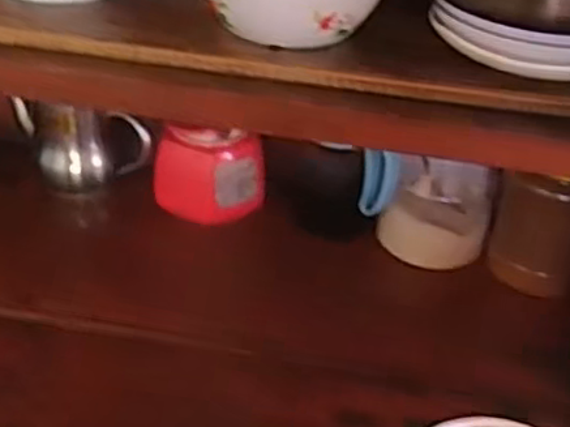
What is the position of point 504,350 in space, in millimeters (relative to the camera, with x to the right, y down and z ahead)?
(217, 134, 777)

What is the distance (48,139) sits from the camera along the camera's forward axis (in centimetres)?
87.3

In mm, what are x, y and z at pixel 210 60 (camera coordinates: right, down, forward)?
(-58, -121, 626)

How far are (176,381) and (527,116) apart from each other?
14.71 inches

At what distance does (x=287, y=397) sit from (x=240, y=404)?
40 millimetres

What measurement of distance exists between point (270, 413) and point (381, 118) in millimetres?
265

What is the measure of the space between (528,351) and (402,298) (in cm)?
13.9

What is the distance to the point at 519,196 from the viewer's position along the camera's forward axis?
31.27 inches

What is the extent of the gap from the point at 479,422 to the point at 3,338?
0.42 m

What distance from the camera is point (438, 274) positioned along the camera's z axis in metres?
0.82

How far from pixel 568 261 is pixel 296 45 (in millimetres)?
356

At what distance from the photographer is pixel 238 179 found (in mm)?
834

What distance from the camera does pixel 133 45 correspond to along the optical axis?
638 mm

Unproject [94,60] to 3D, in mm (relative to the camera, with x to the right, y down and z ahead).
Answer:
(-154, -125, 653)

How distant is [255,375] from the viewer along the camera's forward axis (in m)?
0.71

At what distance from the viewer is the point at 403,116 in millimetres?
630

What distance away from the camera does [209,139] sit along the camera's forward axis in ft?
2.67

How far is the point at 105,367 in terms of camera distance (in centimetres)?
71.4
